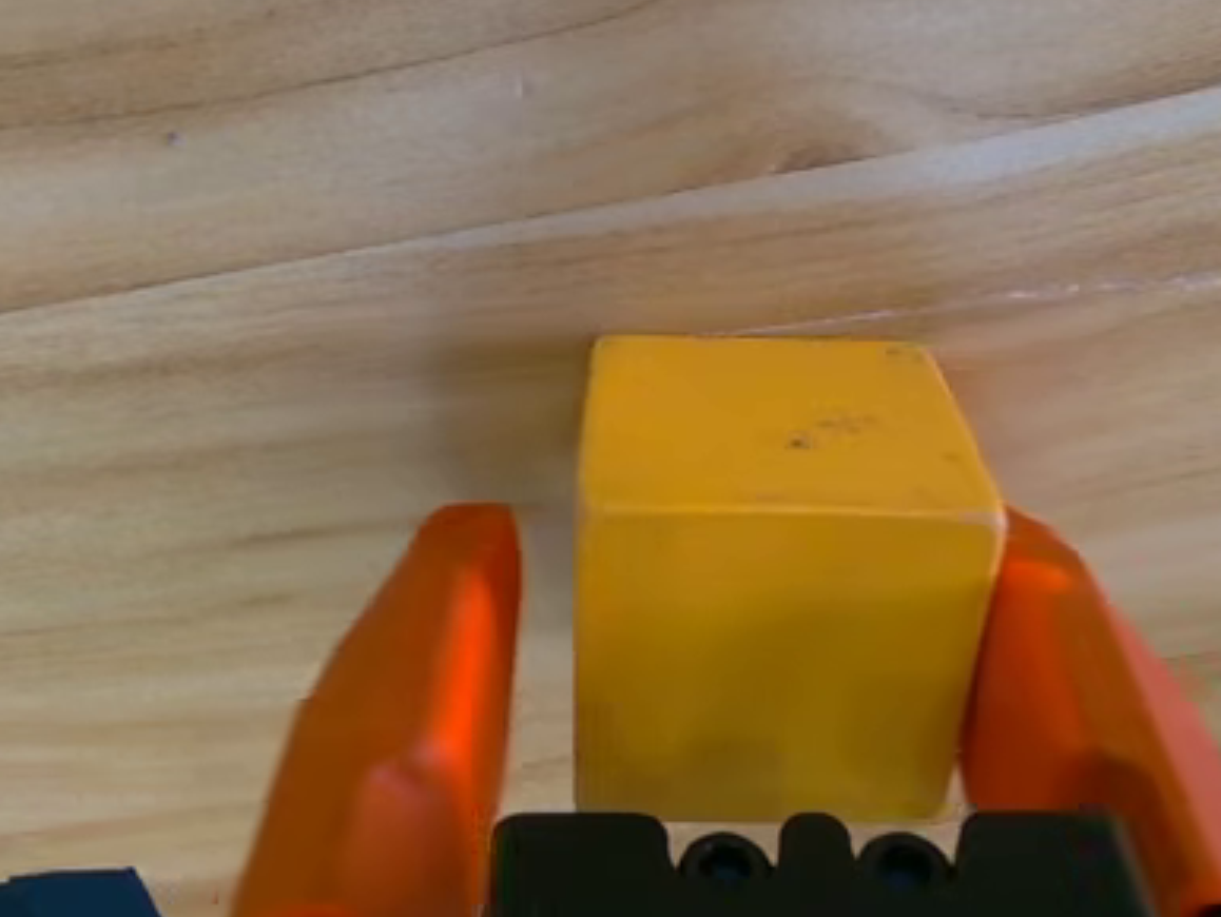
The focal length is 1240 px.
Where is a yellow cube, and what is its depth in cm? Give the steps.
Position in the image: (789, 513)
Edge pixels: (577, 578), (991, 578)
Size in pixels = 991 - 577 = 414 px
Physical size ≈ 3.9 cm
Depth = focal length · physical size / size in pixels = 1240 · 3.9 / 414 = 11.7 cm
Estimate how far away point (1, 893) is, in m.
0.190
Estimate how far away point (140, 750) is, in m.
0.176
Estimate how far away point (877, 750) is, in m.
0.127
